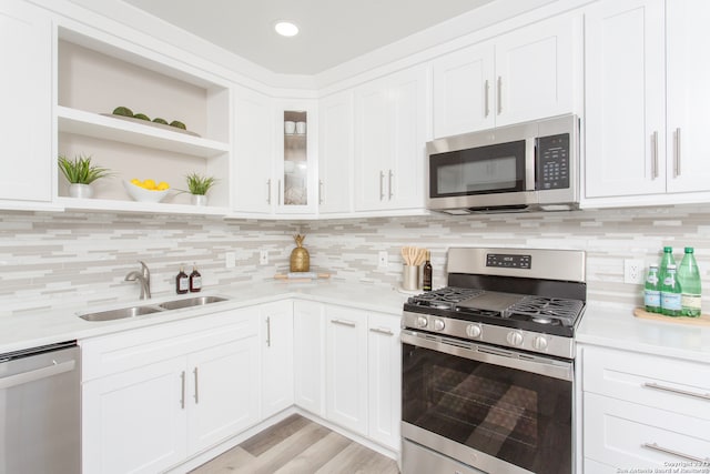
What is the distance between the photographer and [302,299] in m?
2.34

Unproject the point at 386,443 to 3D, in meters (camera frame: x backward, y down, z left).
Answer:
(-1.94, 1.15, -0.18)

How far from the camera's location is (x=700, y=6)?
1339 mm

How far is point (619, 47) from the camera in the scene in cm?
149

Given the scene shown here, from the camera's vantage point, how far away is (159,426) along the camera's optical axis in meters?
1.69

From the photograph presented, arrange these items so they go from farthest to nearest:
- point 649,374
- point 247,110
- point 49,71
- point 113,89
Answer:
point 247,110 → point 113,89 → point 49,71 → point 649,374

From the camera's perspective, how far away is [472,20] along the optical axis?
1855 mm

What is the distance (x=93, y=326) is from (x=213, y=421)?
0.83m

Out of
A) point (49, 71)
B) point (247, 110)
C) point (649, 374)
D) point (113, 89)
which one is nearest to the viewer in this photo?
point (649, 374)

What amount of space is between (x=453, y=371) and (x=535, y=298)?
637mm

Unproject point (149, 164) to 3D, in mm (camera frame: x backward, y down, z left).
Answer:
(-2221, -458, 1307)

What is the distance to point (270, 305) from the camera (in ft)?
7.38

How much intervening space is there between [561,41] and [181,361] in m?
2.40

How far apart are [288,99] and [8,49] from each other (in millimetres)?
1520

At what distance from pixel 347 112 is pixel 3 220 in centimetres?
197

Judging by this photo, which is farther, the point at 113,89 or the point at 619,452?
the point at 113,89

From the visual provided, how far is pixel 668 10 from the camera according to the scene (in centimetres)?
139

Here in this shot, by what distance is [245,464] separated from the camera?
1930 mm

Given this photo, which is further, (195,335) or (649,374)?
(195,335)

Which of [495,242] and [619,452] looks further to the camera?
[495,242]

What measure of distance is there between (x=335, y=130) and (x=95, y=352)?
1.88 meters

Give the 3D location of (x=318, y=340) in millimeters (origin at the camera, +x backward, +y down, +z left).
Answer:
(-2238, 660, 231)

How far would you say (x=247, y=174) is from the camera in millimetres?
2439
